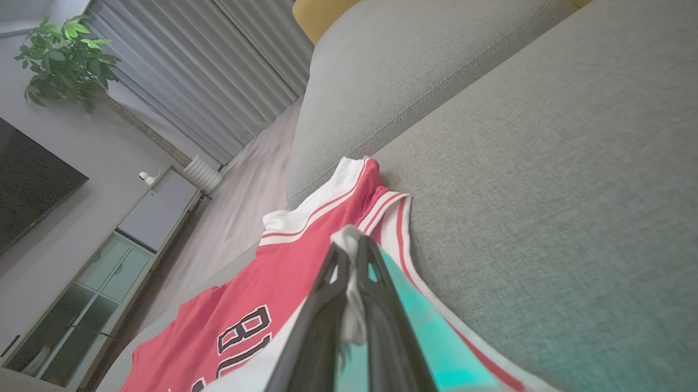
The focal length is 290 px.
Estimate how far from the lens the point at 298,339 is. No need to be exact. It's about 6 cm away.
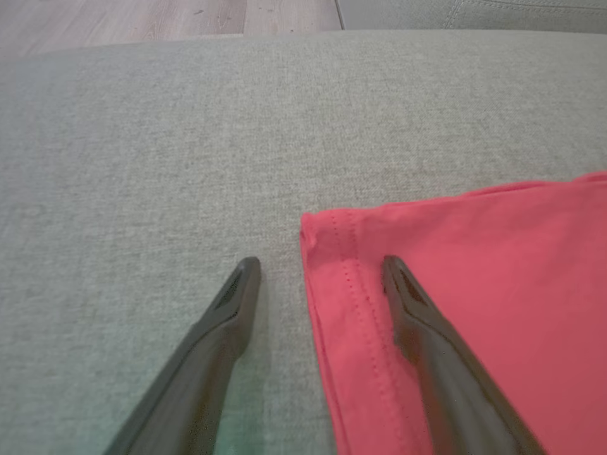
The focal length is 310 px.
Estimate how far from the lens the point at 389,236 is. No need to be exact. It's about 11 cm away.
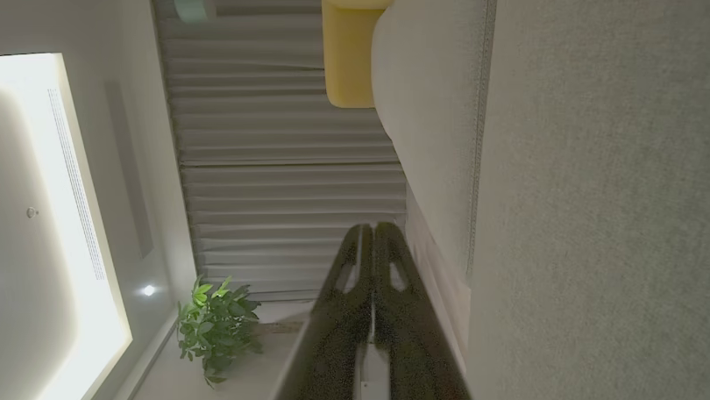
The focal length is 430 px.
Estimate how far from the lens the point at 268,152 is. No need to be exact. It's about 383 cm away.
